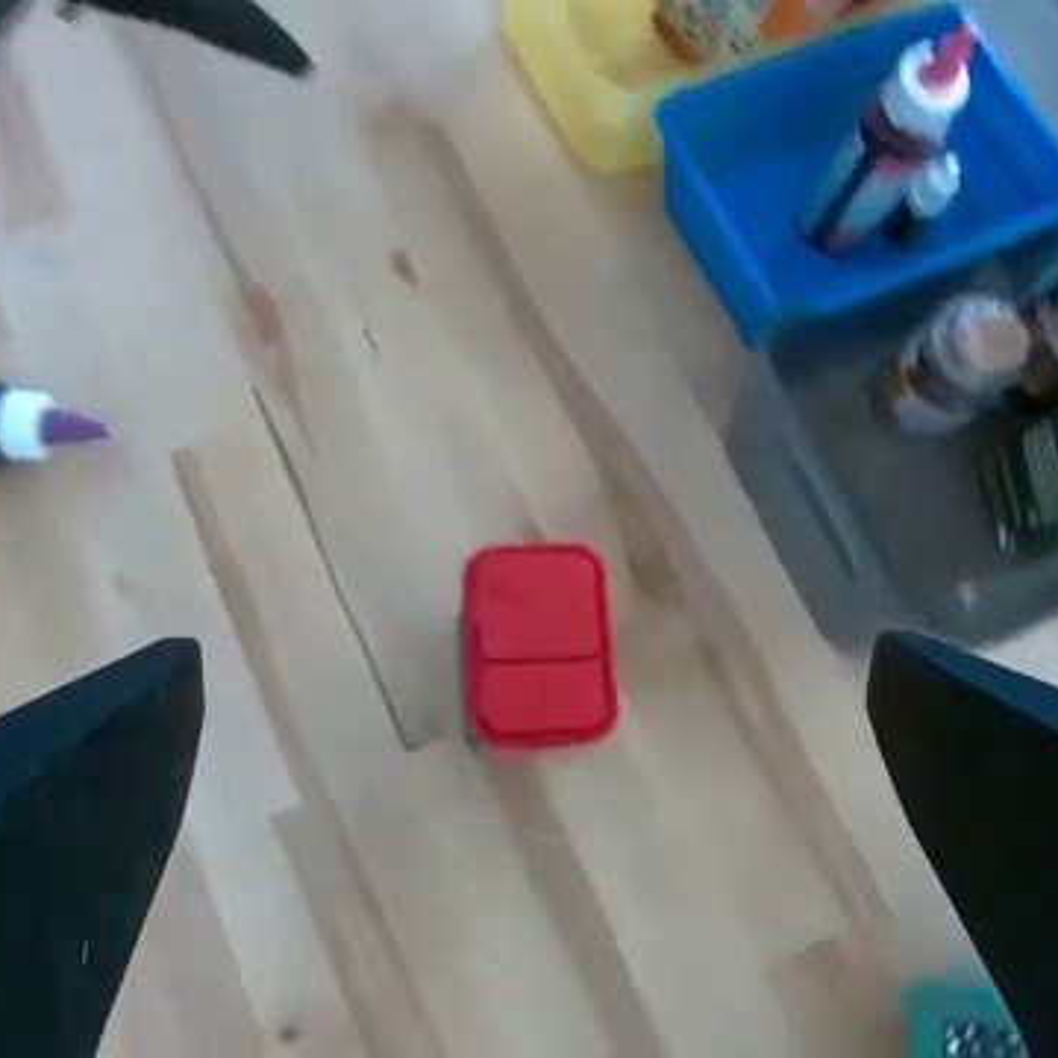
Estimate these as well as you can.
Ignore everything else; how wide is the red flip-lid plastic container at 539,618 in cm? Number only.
4.6
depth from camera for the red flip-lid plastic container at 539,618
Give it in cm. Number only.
30.9
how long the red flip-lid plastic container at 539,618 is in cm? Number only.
6.5
